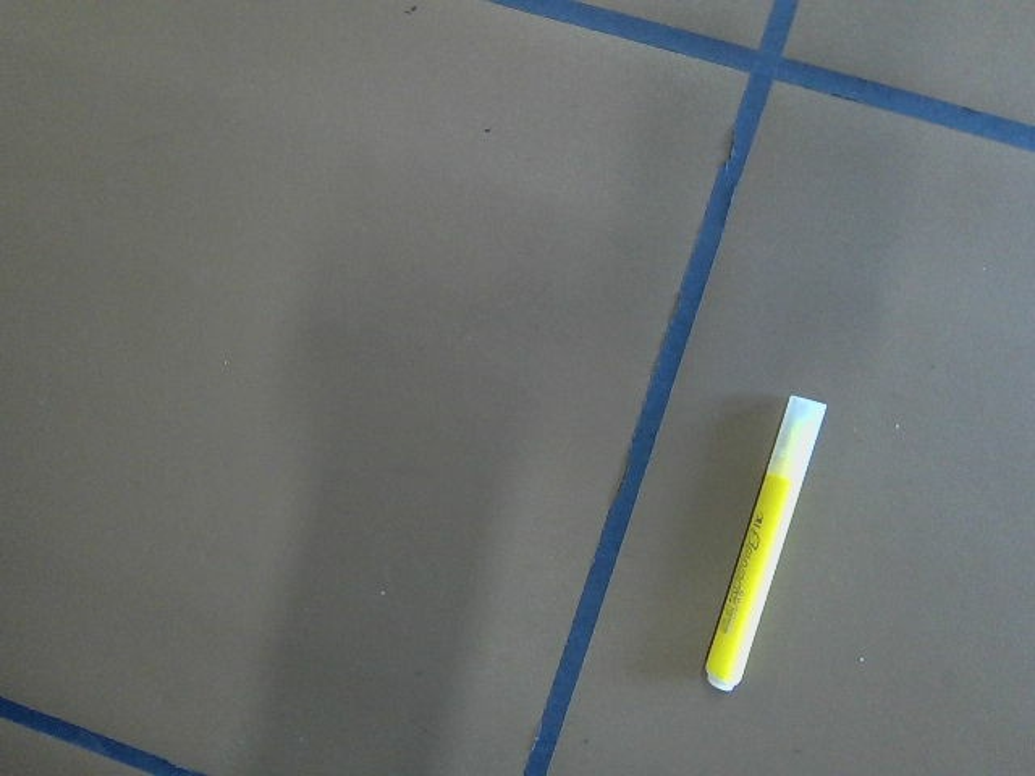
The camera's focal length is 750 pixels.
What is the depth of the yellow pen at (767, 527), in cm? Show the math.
True size ≈ 13.1 cm
Endpoints: (718, 687), (807, 400)
Apparent size = √((807 − 718)² + (687 − 400)²) = 300 px
Depth = focal length × true size ÷ apparent size = 750 × 13.1 ÷ 300 = 32.8 cm
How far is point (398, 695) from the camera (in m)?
0.351
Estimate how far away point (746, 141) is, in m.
0.328
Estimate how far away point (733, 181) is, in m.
0.329
